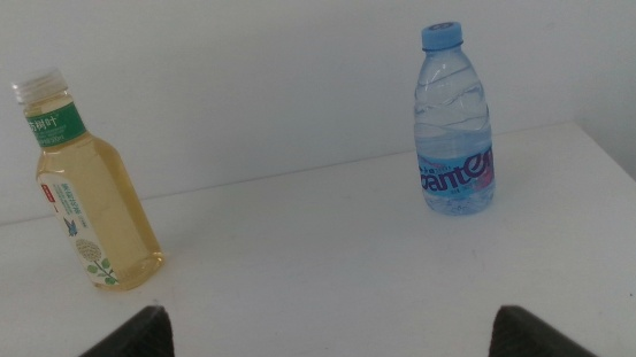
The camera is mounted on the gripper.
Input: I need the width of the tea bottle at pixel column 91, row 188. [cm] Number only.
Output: 7.0
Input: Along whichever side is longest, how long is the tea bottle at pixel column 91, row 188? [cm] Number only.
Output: 20.1
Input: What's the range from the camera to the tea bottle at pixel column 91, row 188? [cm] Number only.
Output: 44.4
